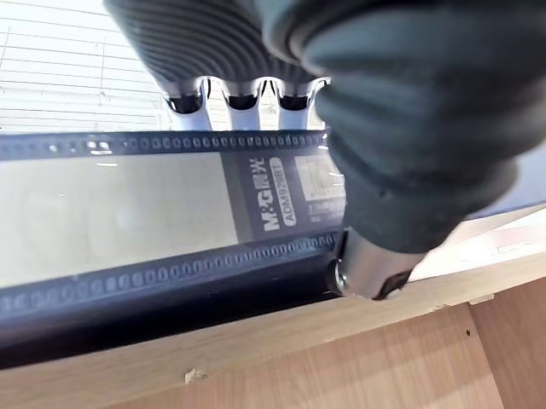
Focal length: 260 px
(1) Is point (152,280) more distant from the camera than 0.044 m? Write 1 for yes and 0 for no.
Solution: 1
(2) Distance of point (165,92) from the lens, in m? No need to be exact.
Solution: 0.09 m
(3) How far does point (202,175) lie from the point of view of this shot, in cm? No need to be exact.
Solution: 8 cm
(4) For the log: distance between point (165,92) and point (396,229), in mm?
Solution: 88 mm
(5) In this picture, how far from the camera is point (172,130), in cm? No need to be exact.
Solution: 8 cm
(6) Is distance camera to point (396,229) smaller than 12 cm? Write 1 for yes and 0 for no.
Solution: 1
